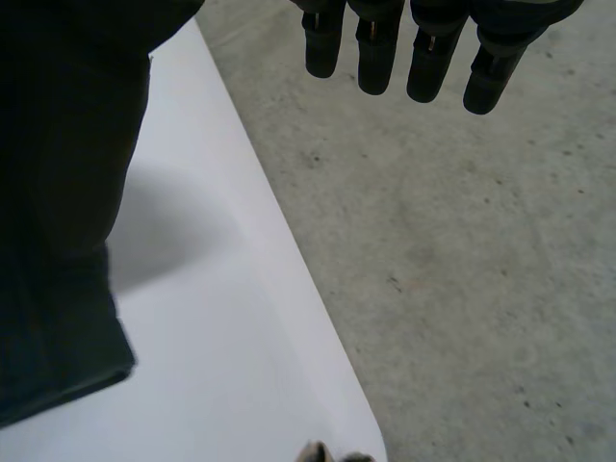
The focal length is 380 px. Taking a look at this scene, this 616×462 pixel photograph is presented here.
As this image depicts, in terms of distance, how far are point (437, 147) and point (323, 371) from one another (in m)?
0.319

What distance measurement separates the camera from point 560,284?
0.492m

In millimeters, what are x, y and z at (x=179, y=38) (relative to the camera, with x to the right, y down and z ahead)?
(-148, -225, 445)

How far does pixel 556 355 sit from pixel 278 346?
1.306ft

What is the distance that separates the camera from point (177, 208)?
0.952 ft

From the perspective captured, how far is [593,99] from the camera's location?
0.454m

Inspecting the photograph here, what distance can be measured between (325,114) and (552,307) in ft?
1.312

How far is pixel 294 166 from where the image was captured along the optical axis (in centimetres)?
54.5

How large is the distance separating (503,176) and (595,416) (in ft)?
1.142

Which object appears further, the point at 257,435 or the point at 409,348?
the point at 409,348

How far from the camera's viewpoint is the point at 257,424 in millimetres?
273

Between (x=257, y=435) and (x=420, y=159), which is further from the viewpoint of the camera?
(x=420, y=159)

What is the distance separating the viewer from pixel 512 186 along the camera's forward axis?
48.7 cm

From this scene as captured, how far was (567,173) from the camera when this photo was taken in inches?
18.57

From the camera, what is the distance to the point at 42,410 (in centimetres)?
14.4

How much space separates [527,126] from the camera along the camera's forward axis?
1.553 feet

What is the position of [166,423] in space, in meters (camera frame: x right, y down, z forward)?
(-0.072, 0.103, 0.198)

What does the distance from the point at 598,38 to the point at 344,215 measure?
369 millimetres

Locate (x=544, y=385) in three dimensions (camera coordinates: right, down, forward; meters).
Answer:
(0.329, 0.217, 0.516)

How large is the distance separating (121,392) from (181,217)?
141 millimetres
